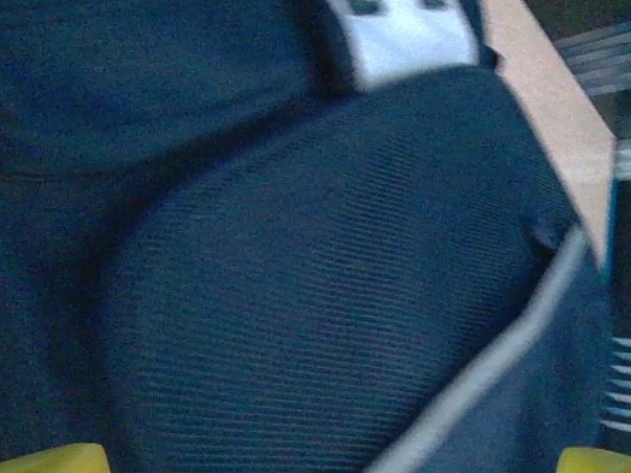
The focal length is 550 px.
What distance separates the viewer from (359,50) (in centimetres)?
20.4

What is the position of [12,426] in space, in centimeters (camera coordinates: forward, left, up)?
(12.2, 6.9, -4.3)

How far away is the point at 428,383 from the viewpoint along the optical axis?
0.18m

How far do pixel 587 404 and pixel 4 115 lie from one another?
24.7 centimetres

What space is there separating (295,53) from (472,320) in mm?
115

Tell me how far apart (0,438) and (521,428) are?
0.565 ft

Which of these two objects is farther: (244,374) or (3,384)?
(244,374)

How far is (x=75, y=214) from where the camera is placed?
0.13m

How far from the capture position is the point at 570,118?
24.38 inches

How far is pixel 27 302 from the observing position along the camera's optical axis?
0.12 m

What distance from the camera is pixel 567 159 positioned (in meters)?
0.61

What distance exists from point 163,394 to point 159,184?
54 mm

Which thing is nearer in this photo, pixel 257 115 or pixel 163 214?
pixel 163 214

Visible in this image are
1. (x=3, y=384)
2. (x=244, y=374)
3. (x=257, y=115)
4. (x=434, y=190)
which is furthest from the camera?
(x=434, y=190)

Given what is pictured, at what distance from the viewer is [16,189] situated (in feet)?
0.42

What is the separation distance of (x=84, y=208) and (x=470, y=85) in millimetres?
177

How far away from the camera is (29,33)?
0.13 m

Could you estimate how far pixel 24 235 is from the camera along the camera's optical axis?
127 mm

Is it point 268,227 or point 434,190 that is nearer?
point 268,227

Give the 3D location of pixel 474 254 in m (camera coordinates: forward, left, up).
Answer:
(0.218, -0.063, -0.007)

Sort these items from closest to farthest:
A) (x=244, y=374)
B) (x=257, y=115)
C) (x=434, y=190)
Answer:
1. (x=244, y=374)
2. (x=257, y=115)
3. (x=434, y=190)

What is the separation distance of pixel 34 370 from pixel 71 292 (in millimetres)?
19

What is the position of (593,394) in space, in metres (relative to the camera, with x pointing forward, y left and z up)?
(0.248, -0.129, -0.073)
